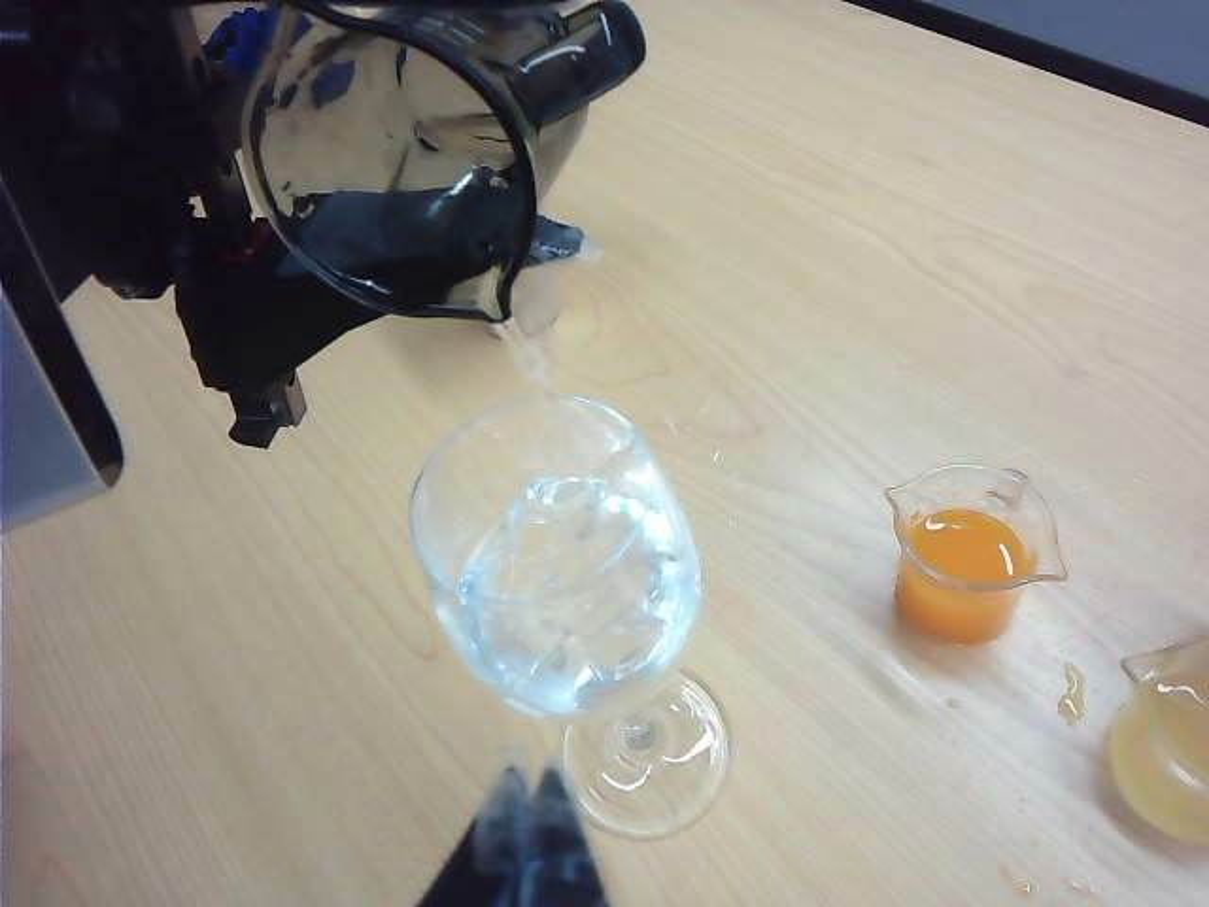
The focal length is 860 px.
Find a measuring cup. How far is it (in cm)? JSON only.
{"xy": [975, 533], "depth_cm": 36.5}
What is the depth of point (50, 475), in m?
0.134
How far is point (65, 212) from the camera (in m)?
0.178
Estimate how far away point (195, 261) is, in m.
0.201
